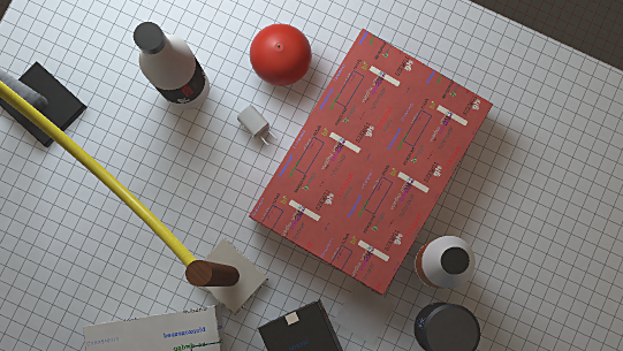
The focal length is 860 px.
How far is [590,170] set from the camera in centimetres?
110.6

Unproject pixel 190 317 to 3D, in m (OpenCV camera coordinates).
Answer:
(-0.143, 0.169, 1.043)

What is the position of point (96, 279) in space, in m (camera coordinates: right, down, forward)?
(-0.268, 0.130, 1.106)

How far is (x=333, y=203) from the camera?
1.055 meters

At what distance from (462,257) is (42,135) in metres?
0.552

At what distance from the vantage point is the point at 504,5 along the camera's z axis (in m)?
2.075

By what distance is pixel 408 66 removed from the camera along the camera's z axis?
1.074 meters

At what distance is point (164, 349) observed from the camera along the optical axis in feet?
3.409

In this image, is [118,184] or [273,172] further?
[273,172]

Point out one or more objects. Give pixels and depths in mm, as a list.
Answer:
- box (304, 349): 887 mm

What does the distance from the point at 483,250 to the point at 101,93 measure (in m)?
0.529

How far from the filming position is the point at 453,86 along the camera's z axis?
1.069m

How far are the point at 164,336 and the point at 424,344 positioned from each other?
30.9cm

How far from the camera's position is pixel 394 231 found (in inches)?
41.27

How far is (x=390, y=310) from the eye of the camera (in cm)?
108.8

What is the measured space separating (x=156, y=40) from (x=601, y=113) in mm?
583
